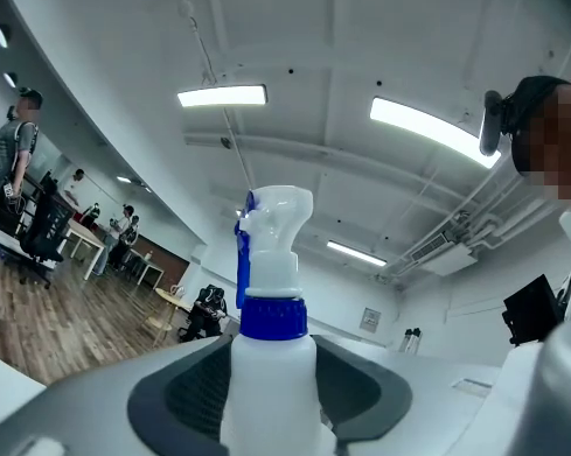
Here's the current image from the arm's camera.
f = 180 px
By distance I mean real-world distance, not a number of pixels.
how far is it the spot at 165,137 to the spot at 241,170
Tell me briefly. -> 1.63 m or so.
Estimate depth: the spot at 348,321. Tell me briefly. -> 3.78 m from the camera.
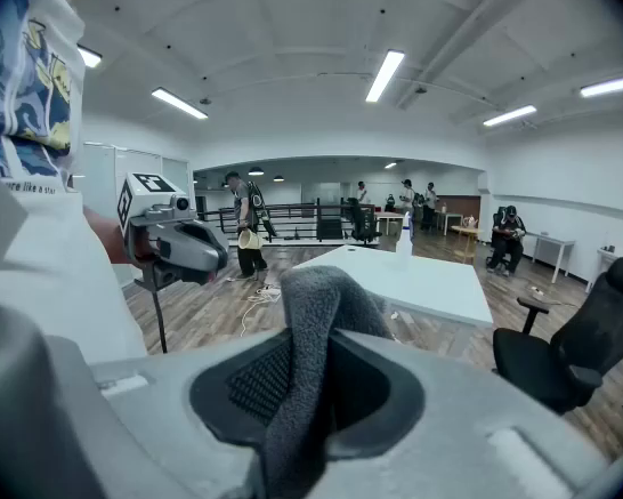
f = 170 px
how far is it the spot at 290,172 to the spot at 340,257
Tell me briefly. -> 4.95 m or so.
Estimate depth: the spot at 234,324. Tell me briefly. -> 1.52 m from the camera.
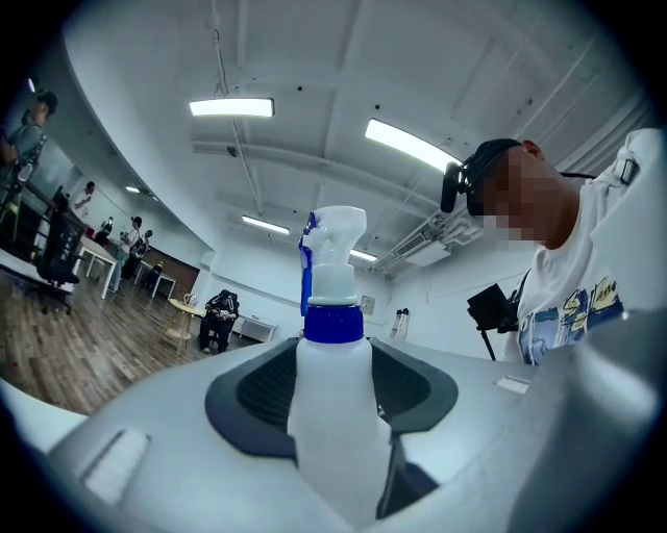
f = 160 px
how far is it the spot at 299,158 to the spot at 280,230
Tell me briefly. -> 1.61 m or so.
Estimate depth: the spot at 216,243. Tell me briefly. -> 4.09 m from the camera.
